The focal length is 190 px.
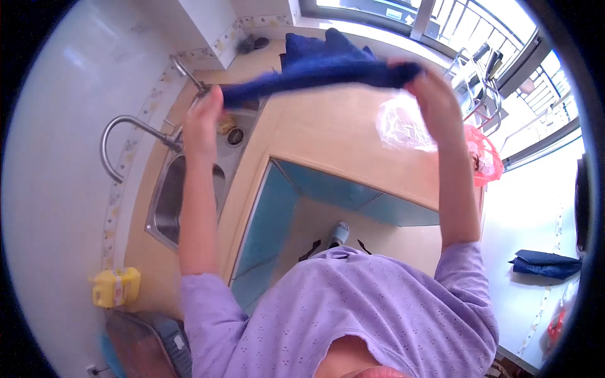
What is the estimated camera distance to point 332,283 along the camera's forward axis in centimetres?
26.2

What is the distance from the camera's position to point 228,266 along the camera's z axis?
57.6 centimetres

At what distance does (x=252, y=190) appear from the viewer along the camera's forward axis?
1.913 feet

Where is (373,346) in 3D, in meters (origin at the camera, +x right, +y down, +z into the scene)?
(0.080, 0.149, 0.143)

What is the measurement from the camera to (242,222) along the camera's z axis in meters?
0.578

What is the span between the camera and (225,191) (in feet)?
1.993

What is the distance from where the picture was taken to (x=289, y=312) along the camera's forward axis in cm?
23.1

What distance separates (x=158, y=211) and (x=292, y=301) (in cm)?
70.8

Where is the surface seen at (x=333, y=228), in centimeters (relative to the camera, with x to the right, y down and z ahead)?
(24.3, 17.4, 122.4)

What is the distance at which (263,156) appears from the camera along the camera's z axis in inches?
23.39

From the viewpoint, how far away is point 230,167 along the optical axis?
61.7 cm

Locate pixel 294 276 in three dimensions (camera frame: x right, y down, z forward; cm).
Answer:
(-0.2, 12.6, 30.5)

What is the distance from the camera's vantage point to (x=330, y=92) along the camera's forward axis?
0.618 m
